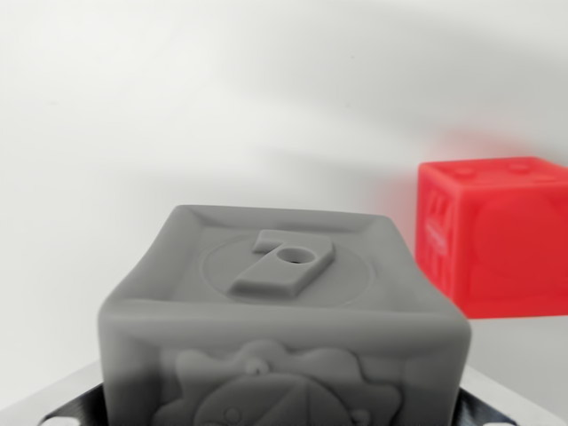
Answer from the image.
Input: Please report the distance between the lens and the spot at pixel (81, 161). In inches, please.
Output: 8.3
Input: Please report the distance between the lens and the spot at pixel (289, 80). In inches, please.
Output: 7.9
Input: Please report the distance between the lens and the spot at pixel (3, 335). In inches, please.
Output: 9.4
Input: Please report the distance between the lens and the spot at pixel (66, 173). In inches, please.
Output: 8.4
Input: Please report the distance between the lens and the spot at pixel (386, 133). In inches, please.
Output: 8.2
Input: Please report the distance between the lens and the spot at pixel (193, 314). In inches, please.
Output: 2.7
